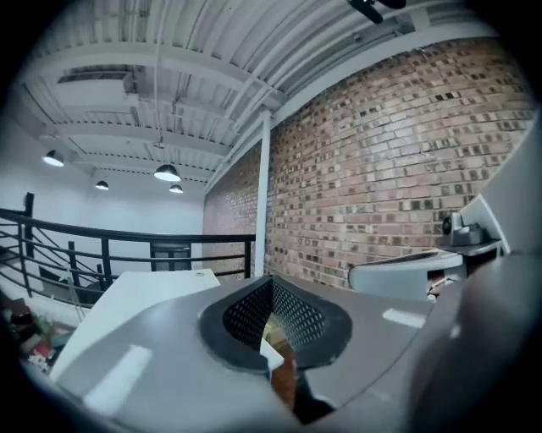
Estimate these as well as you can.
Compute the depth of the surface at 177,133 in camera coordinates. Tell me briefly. About 2.16 m from the camera.
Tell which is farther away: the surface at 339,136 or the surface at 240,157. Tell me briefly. The surface at 240,157 is more distant.
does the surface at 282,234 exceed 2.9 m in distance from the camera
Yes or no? no
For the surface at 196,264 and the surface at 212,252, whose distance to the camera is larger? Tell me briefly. The surface at 196,264 is further.
